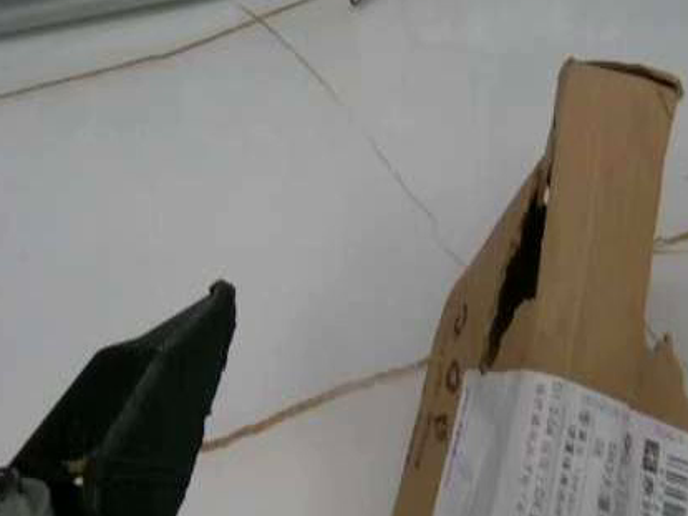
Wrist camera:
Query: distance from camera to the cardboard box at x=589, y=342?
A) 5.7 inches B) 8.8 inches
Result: A
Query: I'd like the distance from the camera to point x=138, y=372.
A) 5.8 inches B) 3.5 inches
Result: B
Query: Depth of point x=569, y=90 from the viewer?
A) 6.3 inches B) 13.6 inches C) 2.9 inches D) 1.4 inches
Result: A
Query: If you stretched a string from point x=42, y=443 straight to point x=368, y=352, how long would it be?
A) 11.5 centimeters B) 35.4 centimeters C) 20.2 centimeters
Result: C
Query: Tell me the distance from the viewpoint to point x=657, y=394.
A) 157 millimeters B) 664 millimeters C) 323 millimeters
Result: A
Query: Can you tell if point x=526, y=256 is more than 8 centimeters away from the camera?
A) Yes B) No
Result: A
